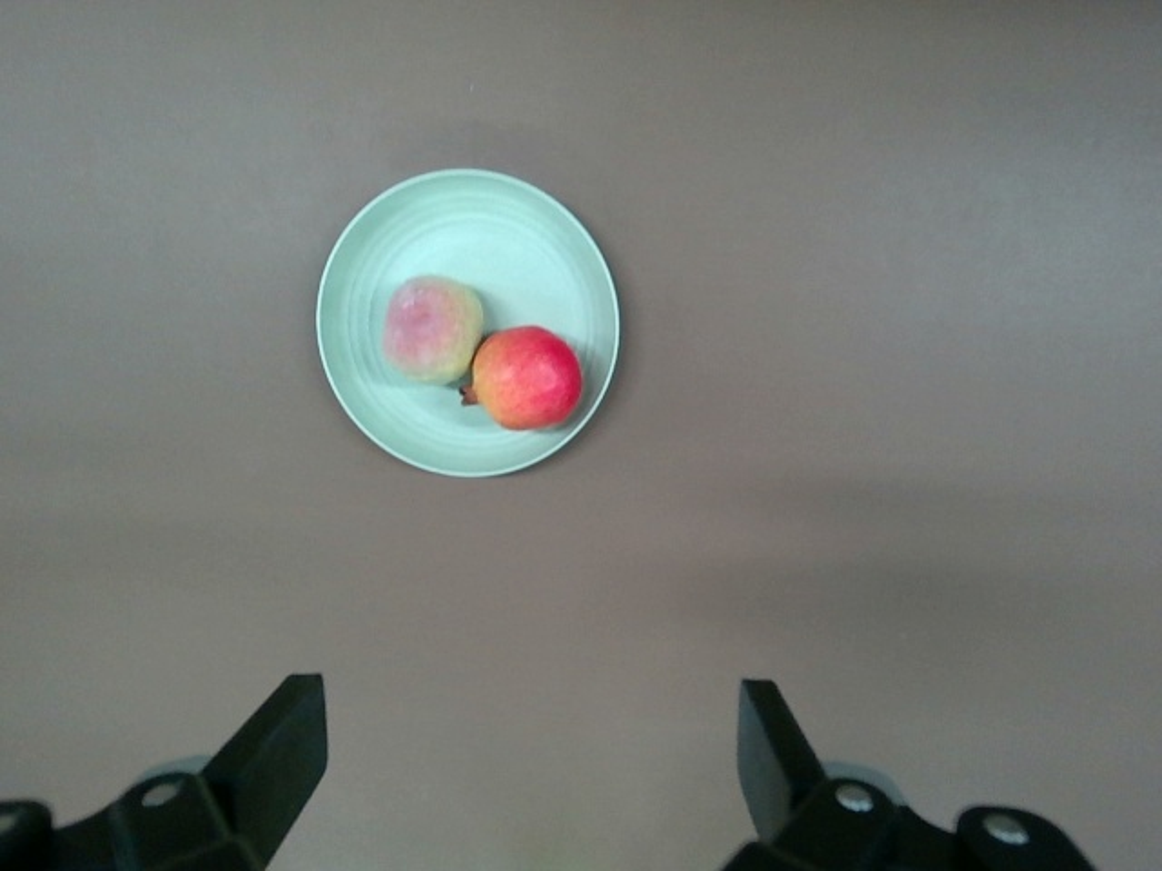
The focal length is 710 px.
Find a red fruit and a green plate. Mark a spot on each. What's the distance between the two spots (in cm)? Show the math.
Red fruit: pixel (527, 372), depth: about 48.8 cm
Green plate: pixel (478, 227), depth: about 53.0 cm
Offset in the image plane: about 12.1 cm
Depth offset = 53.0 - 48.8 = 4.2 cm
Distance = sqrt(offset in the image plane^2 + depth offset^2) = sqrt(12.1^2 + 4.2^2) = 12.8 cm
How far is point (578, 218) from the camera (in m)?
0.53
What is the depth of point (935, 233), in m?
0.53
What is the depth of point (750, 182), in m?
0.52
